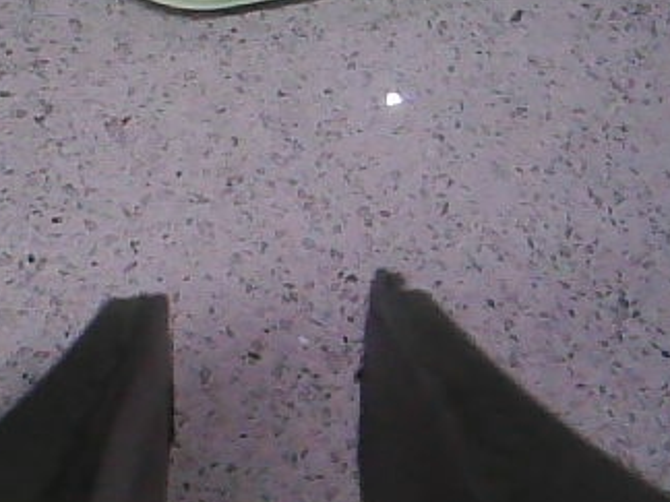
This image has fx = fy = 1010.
Range to the spot at pixel (166, 106)?
roughly 27.7 cm

Give the depth of the spot at pixel (292, 261) relative to the camera.
roughly 26.7 cm

Can you estimate how far the spot at pixel (650, 438) is from the spot at pixel (292, 261)?
roughly 10.0 cm

distance camera the spot at pixel (640, 215)
roughly 29.5 cm

Compute the depth of the spot at pixel (267, 308) in camera coordinates.
roughly 26.1 cm

Is the spot at pixel (637, 325) less than 45 cm from the camera? (yes/no)
yes

